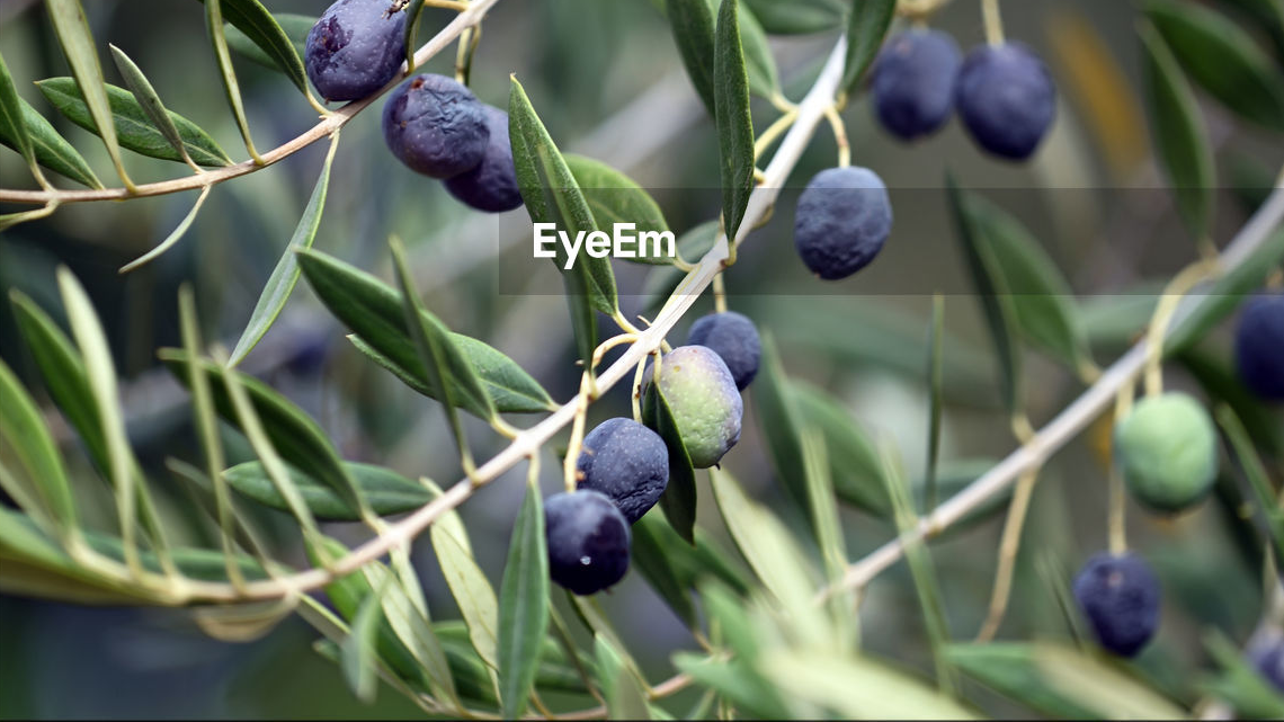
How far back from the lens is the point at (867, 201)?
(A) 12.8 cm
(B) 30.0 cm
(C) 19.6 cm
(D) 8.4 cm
B
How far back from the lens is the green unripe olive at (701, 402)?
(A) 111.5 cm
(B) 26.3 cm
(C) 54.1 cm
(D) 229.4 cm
B
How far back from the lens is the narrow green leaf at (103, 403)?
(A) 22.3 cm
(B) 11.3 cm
A
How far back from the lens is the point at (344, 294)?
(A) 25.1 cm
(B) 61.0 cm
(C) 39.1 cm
A
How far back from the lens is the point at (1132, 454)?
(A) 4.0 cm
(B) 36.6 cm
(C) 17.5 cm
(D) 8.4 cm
B
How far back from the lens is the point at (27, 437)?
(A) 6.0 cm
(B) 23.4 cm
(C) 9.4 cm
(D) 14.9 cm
B
